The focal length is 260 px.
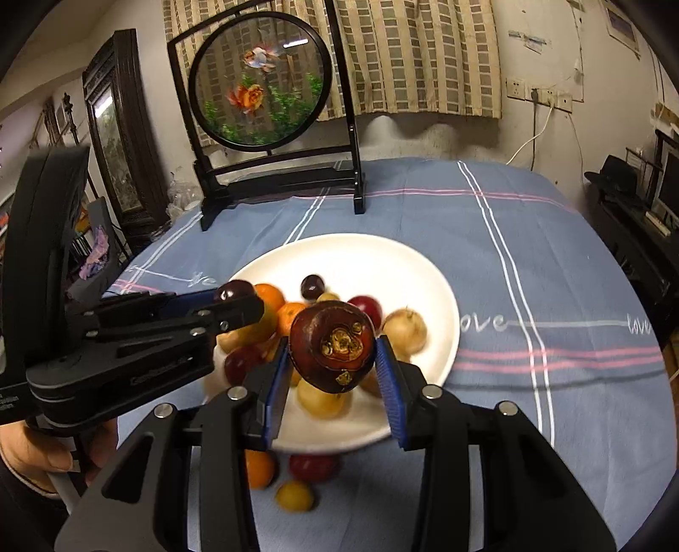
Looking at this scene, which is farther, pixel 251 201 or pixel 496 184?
pixel 251 201

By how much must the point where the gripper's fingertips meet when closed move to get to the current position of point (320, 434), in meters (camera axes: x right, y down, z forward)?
(-0.013, 0.082, 0.042)

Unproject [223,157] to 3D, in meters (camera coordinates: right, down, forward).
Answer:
(-0.598, -0.634, 1.190)

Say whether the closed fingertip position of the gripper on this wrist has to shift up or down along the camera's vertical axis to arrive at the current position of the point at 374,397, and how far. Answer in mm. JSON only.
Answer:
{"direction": "down", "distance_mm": 58}

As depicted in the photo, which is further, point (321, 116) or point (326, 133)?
point (326, 133)

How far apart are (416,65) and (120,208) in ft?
6.464

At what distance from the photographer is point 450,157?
94.5cm

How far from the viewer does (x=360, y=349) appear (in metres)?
0.110

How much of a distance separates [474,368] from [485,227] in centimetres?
22.6

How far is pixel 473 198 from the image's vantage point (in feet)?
1.284

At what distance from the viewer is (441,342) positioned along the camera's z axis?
7.96 inches

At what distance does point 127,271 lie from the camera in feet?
1.337

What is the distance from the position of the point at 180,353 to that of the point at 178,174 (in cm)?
168.7

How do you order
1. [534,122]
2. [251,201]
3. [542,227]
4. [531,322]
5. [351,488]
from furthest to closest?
[534,122], [251,201], [542,227], [531,322], [351,488]

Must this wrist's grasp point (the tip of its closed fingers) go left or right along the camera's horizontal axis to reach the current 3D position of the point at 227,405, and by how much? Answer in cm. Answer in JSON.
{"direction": "left", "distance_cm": 3.4}

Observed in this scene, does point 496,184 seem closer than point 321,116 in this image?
Yes

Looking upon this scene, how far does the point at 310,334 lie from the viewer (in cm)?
10.8

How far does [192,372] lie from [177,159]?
1.655 m

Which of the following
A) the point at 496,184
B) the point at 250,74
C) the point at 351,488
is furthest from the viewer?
the point at 496,184

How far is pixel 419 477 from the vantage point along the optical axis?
0.139 metres

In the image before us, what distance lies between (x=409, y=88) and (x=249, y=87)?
64.8 cm

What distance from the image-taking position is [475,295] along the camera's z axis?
251 mm

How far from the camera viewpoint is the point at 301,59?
332 mm

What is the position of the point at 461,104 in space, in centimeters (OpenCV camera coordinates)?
(43.1, -59.3, 67.6)

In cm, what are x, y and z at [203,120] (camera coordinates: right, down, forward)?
(-27.8, -32.7, 42.2)

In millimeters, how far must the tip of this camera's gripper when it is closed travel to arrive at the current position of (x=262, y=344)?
109

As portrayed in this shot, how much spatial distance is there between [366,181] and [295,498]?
0.544 meters
